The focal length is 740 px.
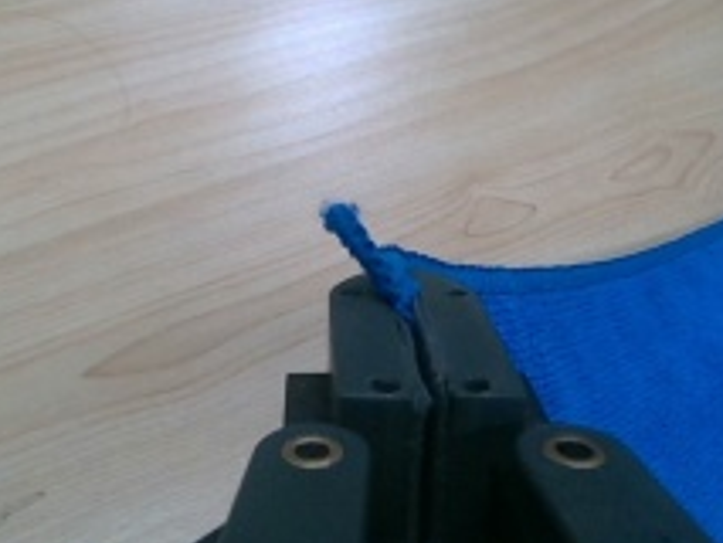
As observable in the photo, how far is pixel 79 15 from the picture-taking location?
0.275 m

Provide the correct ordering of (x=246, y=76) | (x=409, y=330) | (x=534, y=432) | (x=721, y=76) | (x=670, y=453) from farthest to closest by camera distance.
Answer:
(x=721, y=76), (x=246, y=76), (x=670, y=453), (x=409, y=330), (x=534, y=432)

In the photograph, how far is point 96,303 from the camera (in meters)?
0.200

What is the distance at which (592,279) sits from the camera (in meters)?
0.235

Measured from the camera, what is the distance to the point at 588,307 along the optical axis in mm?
227

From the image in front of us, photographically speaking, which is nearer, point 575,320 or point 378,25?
point 575,320

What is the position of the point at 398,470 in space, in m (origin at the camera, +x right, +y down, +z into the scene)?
(0.004, 0.022, 0.082)

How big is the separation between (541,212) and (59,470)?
173 millimetres

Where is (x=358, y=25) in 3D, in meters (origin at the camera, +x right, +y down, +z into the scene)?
(-0.002, -0.101, 0.305)

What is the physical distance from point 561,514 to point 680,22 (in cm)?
34.9

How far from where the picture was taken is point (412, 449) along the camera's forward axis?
0.270ft

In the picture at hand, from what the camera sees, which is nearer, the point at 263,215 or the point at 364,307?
the point at 364,307

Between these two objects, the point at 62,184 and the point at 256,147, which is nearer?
the point at 62,184

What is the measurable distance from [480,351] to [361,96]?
7.86 inches

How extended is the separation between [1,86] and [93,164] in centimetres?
4.9

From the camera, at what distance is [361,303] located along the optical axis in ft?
0.381

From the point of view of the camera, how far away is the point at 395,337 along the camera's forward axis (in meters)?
0.098

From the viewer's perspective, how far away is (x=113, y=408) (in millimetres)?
182

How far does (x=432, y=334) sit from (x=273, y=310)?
120 mm

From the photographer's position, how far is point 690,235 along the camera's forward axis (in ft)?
0.846

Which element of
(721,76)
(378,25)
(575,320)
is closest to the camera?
(575,320)

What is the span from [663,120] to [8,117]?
0.810 feet

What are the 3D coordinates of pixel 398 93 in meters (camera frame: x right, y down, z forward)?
(0.014, -0.067, 0.283)
